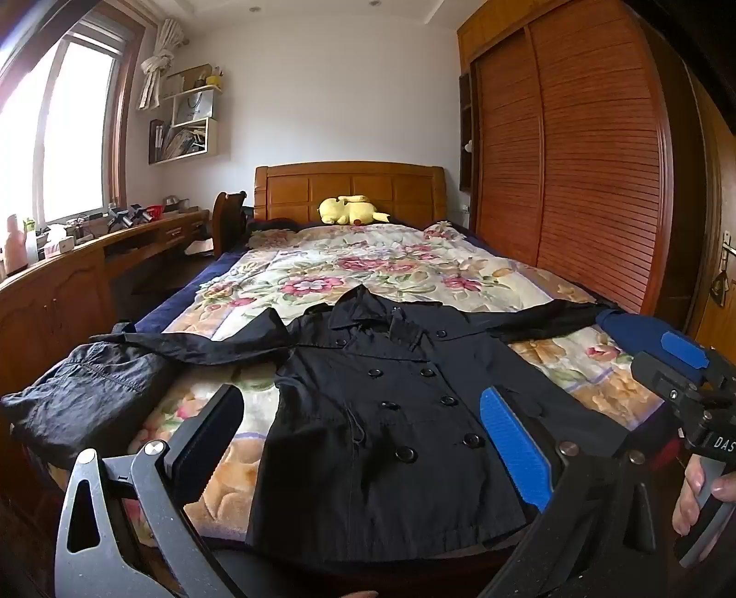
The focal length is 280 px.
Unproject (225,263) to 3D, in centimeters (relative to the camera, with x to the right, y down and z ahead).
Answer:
(-57.3, -19.3, 109.5)

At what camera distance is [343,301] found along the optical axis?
0.72 m

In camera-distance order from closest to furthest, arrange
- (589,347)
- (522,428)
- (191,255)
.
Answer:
(522,428), (589,347), (191,255)

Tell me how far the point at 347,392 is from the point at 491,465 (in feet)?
0.75

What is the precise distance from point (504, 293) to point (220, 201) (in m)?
1.27

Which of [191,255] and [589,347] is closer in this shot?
[589,347]

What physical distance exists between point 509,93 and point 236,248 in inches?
68.34

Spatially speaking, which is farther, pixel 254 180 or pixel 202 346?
pixel 254 180

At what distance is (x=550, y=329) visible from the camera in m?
0.57

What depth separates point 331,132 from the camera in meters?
1.77

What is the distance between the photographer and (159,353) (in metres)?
0.41

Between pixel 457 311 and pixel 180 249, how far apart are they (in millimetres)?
1651

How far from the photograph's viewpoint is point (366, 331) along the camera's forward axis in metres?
0.60

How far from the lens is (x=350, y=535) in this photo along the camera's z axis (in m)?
0.19

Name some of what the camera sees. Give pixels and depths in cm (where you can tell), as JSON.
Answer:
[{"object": "floral blanket", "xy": [368, 267]}, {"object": "yellow plush", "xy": [352, 211], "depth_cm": 173.6}, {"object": "wardrobe", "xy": [575, 161], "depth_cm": 76.3}, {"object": "black double-breasted coat", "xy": [391, 414], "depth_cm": 35.3}, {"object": "dark crumpled garment", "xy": [92, 391]}, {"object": "desk", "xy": [92, 258]}]

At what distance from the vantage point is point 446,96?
1685mm

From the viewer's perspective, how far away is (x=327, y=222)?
1.71 m

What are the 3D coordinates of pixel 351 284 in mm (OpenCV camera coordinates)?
(-29, -79, 904)
